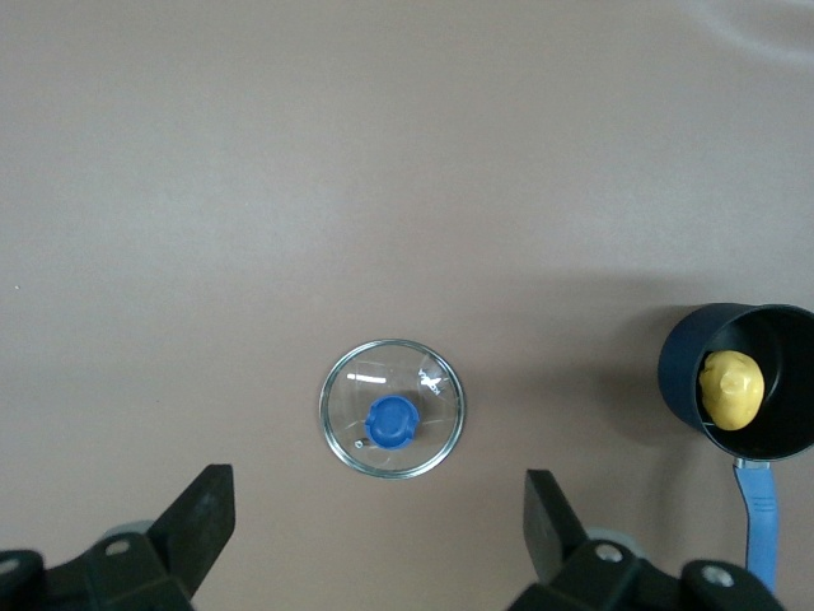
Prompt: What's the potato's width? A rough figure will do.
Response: 64 millimeters

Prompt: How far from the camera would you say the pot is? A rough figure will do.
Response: 539 millimeters

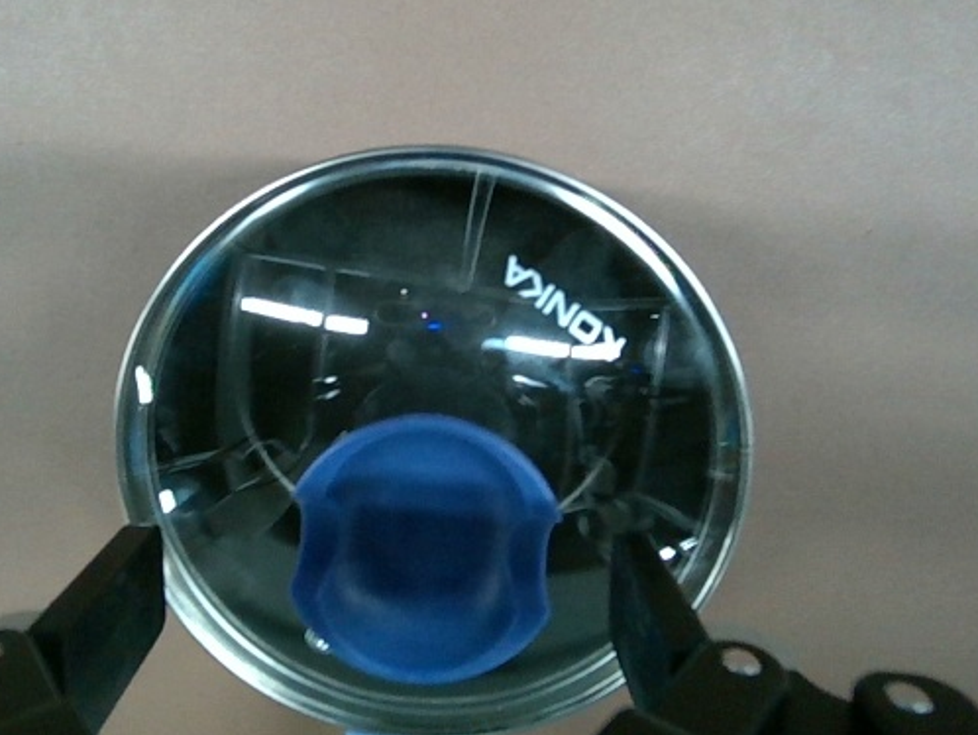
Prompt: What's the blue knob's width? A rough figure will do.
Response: 51 millimeters

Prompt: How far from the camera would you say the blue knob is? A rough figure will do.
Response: 161 millimeters

